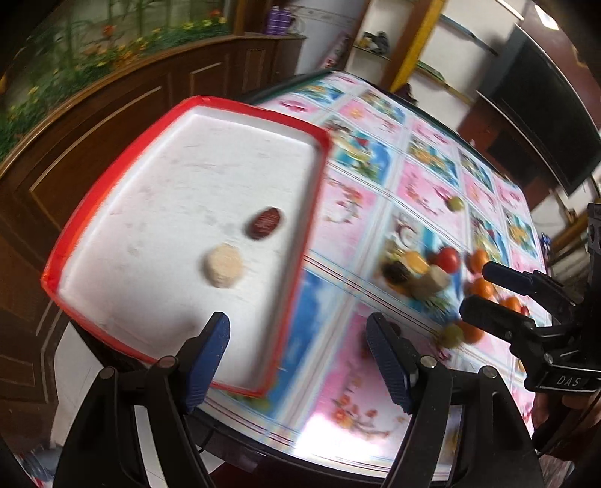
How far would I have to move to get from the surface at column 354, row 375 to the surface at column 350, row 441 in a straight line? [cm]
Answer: 5.7 centimetres.
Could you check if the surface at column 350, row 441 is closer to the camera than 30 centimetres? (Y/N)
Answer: Y.
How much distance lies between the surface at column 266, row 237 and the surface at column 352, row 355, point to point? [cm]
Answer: 12.3 centimetres.
